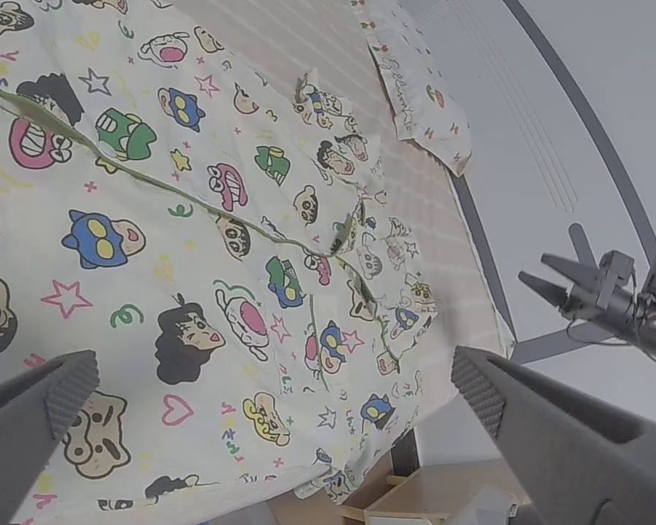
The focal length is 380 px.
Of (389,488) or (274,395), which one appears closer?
(274,395)

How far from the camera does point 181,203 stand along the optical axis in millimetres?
271

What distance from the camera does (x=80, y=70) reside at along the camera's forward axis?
221 mm

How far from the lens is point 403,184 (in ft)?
2.340

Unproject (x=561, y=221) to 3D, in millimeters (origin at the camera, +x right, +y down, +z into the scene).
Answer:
(636, -84, 952)

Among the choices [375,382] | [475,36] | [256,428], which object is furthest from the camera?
[475,36]

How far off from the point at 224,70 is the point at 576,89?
1.064m

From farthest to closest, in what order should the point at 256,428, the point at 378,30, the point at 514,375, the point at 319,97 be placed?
the point at 378,30 > the point at 319,97 > the point at 256,428 > the point at 514,375

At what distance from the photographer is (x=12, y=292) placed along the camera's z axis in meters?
0.164

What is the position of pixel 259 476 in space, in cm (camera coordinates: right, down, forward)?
(-4.7, 16.6, 27.6)

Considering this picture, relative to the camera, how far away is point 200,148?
1.029 ft

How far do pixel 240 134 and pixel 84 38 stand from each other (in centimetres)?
17.9

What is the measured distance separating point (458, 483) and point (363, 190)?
0.841 m

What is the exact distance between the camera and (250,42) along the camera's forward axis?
433mm

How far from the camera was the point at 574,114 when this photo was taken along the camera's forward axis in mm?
933

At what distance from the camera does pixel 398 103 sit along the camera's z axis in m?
0.812

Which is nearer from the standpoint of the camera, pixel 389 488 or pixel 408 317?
pixel 408 317

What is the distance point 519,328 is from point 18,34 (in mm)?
1148

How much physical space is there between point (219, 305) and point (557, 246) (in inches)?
38.28

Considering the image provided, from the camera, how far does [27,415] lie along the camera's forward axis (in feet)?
0.206

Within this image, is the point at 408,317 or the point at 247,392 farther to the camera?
the point at 408,317

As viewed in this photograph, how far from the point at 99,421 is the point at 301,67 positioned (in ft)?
1.754

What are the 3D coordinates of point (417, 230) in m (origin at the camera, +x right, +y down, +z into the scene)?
(0.164, -0.056, 0.693)
